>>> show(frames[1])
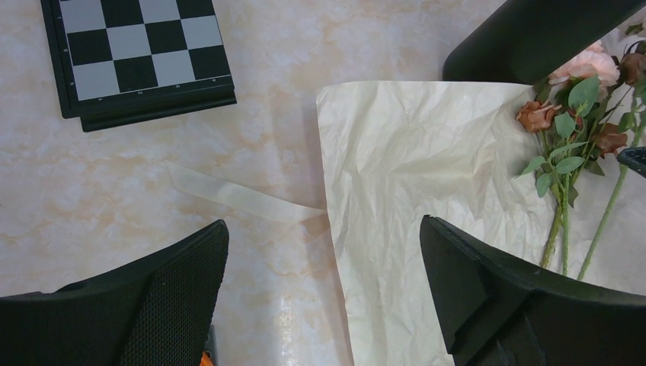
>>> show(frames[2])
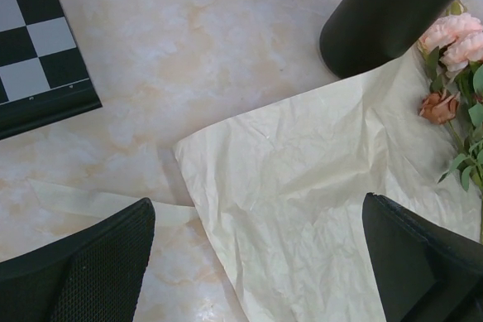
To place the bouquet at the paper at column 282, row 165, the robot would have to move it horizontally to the left in the image.
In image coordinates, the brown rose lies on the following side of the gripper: right.
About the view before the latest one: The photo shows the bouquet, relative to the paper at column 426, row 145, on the right.
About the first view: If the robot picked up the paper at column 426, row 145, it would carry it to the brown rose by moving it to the right in the frame.
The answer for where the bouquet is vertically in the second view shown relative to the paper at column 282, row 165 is up.
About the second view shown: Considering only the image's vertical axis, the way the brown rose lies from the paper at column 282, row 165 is up.
